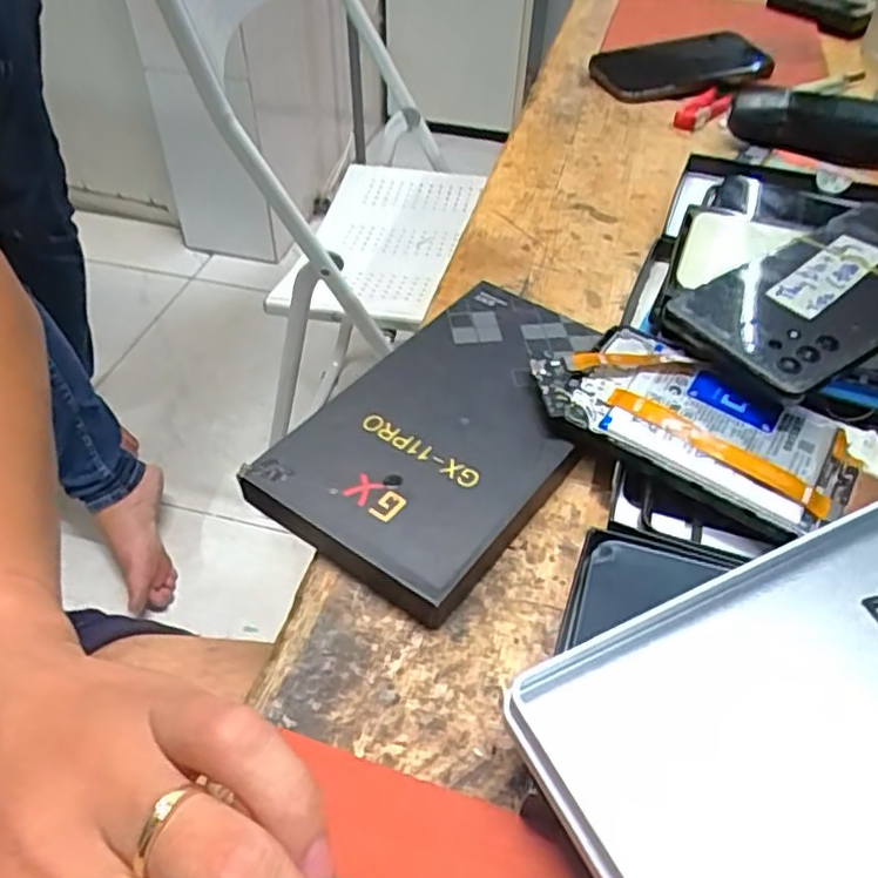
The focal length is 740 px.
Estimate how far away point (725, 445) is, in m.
0.296
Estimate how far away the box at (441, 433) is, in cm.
31.5
